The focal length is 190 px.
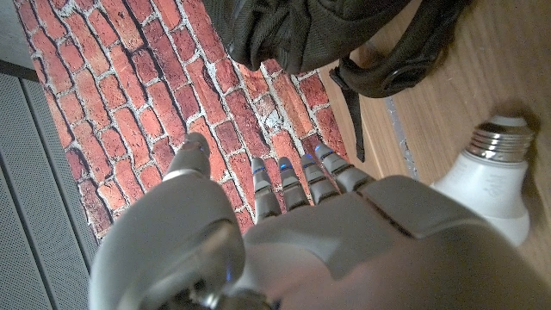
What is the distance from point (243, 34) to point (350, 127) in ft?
1.050

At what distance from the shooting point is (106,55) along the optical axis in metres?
0.579

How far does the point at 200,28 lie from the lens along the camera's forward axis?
542 mm

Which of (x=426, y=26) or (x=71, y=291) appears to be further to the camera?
(x=71, y=291)

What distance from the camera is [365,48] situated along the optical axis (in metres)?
0.267

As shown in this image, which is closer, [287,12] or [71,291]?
[287,12]

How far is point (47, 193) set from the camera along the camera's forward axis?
1.083 meters

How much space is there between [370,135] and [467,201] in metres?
0.222

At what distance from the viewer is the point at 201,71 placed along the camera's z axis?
0.558 m

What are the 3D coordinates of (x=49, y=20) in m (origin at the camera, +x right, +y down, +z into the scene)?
(-0.666, -0.385, 0.577)

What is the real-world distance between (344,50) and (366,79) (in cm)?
7.9

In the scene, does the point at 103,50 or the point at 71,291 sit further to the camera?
the point at 71,291

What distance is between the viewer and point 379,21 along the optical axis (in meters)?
0.103

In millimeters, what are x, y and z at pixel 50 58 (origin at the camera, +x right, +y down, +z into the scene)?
(-685, -290, 596)

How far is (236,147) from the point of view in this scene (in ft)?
1.831

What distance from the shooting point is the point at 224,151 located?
56.3cm

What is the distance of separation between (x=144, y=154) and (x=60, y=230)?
3.346 feet

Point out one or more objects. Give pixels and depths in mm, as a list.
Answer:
- lightbulb [485,176]: 128 mm
